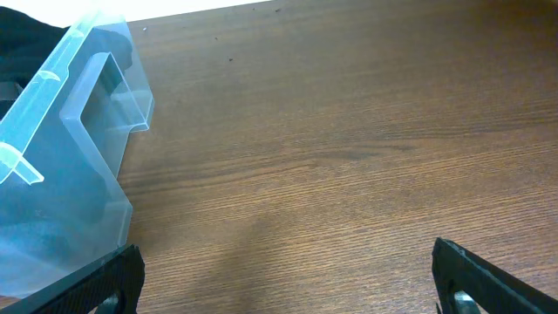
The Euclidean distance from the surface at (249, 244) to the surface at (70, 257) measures 12.2 centimetres.
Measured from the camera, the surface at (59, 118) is 17.9 centimetres away.
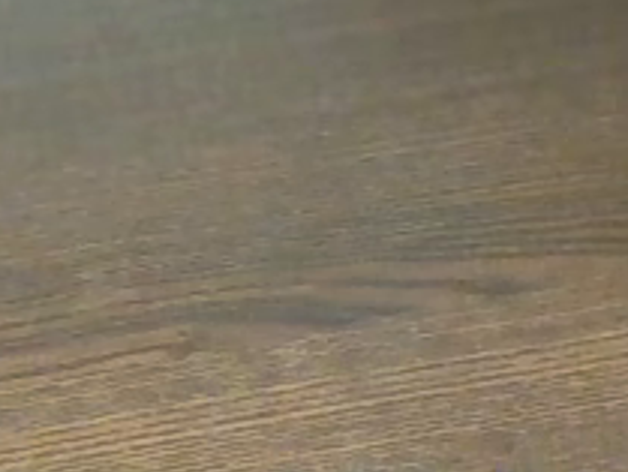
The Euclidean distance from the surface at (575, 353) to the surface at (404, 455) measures 6.0 centimetres.
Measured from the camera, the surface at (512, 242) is 31.6 centimetres away.
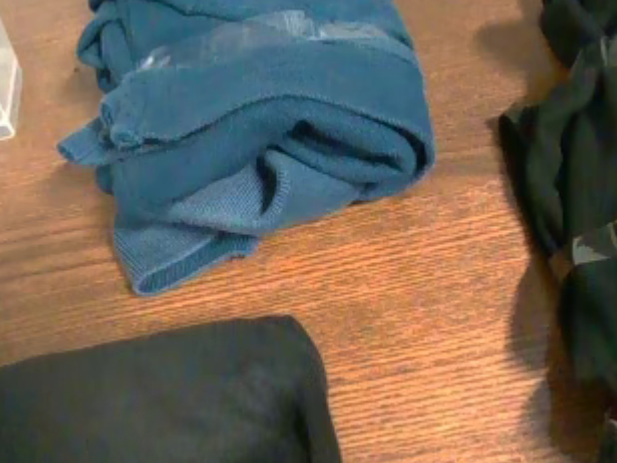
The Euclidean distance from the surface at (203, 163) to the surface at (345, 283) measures 6.9 centimetres.
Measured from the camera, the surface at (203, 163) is 22.5 centimetres away.
